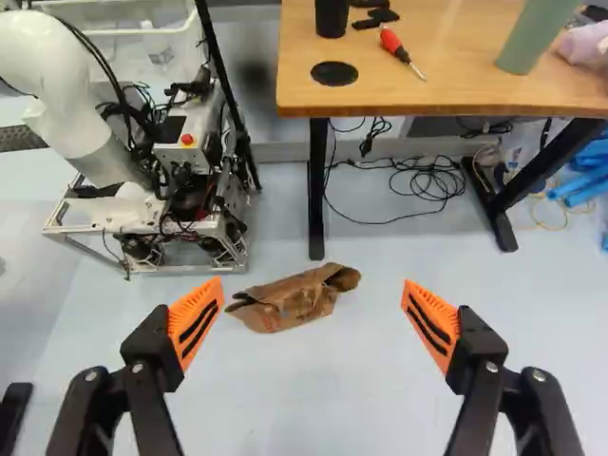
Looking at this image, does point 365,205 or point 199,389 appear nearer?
point 199,389

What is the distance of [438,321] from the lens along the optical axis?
5.17 inches

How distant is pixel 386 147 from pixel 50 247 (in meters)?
1.745

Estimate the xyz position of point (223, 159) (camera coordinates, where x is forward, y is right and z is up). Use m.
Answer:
(0.706, -0.276, 0.241)

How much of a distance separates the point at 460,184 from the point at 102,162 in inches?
57.15

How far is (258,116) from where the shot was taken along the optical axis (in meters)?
1.055

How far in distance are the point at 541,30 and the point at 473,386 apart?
644 millimetres

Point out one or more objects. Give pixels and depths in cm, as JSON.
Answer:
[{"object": "bag", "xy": [296, 300], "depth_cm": 67.9}, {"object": "red screwdriver", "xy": [391, 43], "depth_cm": 47.7}]

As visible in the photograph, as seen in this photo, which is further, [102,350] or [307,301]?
[102,350]

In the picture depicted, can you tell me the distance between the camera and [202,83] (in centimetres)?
63.9

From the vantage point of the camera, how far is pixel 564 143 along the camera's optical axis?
2.444 ft

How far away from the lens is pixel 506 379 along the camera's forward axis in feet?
0.336

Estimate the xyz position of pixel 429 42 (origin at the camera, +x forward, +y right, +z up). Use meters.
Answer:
(0.510, 0.268, 0.444)

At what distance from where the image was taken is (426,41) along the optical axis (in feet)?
1.679

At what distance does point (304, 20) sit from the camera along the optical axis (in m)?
0.541

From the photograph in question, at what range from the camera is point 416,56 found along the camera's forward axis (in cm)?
47.8

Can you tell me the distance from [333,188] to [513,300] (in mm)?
931
